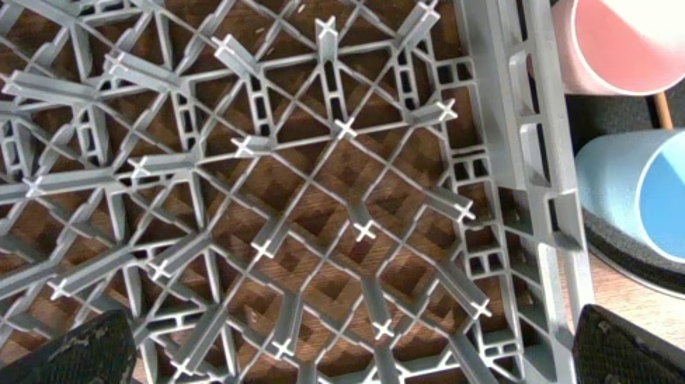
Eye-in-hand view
What's the approach distance from the fingertips to the chopstick at [663, 112]? [centimeters] Roughly is fine. Tell me briefly. Still 24 cm.
For alignment with the chopstick at [663, 112], would you move the gripper left or right? Tell me briefly. It's right for the chopstick at [663, 112].
Say whether the pink cup at [629, 16] is left of the gripper. no
How far does the hand have to reach forward to get level with the pink cup at [629, 16]? [centimeters] Roughly is fine. Tell me briefly. It's 20 cm.
